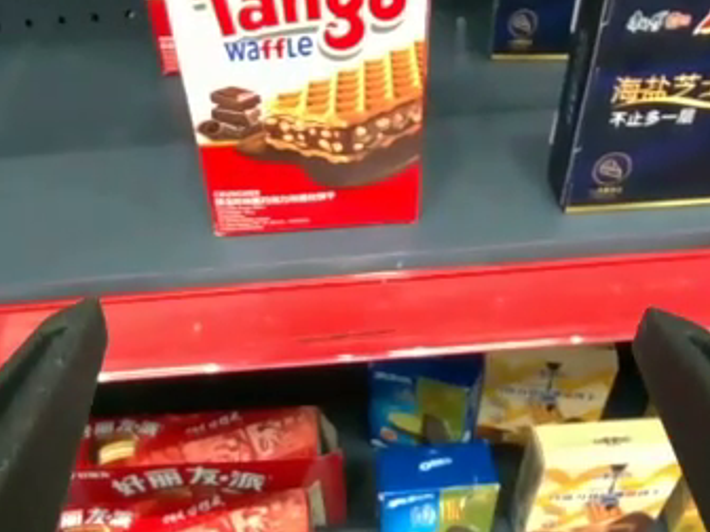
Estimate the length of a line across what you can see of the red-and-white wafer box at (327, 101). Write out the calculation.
True span: about 8.9 cm
Edge pixels: (189, 101), (425, 101)
Span in the image = 425 - 189 = 236 px
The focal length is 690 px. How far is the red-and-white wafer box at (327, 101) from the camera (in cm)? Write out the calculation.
Depth = focal length * true span / span in the image = 690 * 8.9 / 236 = 26.0 cm
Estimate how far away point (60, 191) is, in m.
0.338
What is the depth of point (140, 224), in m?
0.313
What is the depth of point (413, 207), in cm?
29.8
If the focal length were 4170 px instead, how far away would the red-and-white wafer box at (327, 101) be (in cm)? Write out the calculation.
Depth = focal length * true span / span in the image = 4170 * 8.9 / 236 = 157.3 cm
